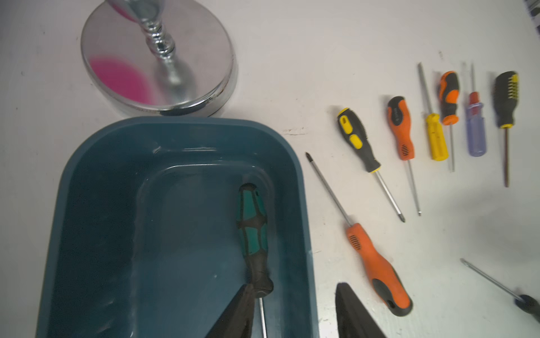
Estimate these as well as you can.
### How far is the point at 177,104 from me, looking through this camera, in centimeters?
It's roughly 20.2 cm from the lens.

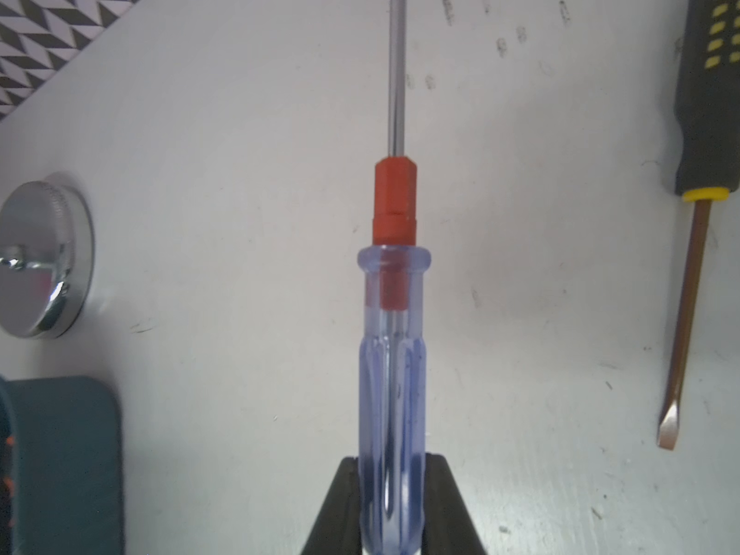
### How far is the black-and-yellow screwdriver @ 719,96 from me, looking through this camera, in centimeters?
It's roughly 11.9 cm from the lens.

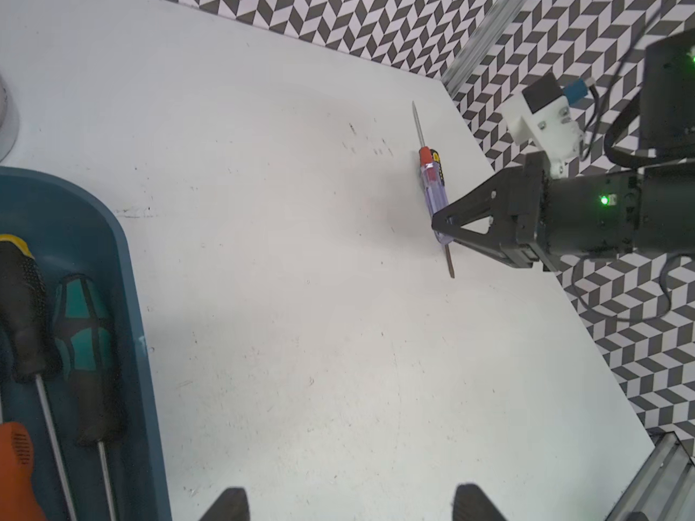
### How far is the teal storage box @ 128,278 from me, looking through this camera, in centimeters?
It's roughly 20.3 cm from the lens.

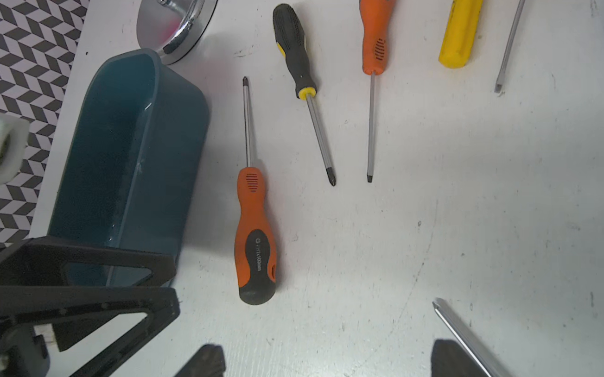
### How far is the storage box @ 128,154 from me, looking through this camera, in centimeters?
It's roughly 39.2 cm from the lens.

